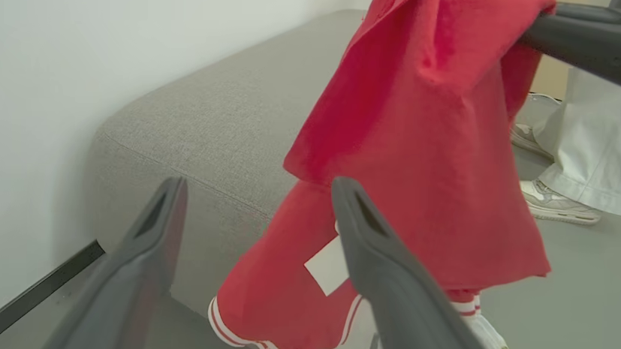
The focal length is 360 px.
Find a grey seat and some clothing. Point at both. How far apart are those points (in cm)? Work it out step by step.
Grey seat: pixel (209, 130), depth ≈ 48.3 cm
Clothing: pixel (429, 77), depth ≈ 16.4 cm
Gap in the image plane ≈ 15.2 cm
Depth gap = 48.3 - 16.4 = 31.9 cm
Distance = √(gap in the image plane² + depth gap²) = √(15.2² + 31.9²) = 35.3 cm
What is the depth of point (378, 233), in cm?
8.6
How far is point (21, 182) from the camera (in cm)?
52.0
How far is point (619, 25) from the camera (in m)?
0.161
